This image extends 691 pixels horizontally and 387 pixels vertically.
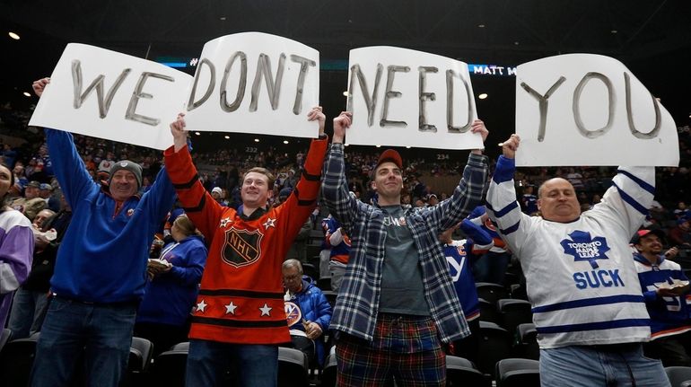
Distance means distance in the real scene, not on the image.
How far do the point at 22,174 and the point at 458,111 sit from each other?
444 inches

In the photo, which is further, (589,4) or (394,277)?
(589,4)

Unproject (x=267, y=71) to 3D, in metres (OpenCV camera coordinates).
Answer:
(-0.38, -0.60, 2.05)

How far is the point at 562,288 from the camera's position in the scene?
5.55 ft

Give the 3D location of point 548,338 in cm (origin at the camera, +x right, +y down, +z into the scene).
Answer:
(84, 59, 171)

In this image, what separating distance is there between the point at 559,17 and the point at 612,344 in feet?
45.6

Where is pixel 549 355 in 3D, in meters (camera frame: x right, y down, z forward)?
(0.83, 0.66, 1.69)

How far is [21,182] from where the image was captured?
27.1 feet

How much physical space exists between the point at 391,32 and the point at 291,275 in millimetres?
12104

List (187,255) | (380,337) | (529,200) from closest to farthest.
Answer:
(380,337) < (187,255) < (529,200)

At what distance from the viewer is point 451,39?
45.5 ft

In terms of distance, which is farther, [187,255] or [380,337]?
[187,255]

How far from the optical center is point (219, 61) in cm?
205

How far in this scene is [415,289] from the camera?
67.9 inches

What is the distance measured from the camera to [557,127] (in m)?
1.97

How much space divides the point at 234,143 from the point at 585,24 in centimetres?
1559

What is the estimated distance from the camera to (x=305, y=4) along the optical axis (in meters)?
13.0

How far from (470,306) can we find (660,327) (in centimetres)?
139

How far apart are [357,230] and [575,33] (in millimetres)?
14623

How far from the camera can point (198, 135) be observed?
20547 mm

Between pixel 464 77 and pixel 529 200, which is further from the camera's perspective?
pixel 529 200

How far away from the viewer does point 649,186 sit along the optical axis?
1.90 meters

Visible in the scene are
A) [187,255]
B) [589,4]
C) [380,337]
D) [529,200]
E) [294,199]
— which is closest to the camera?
[380,337]
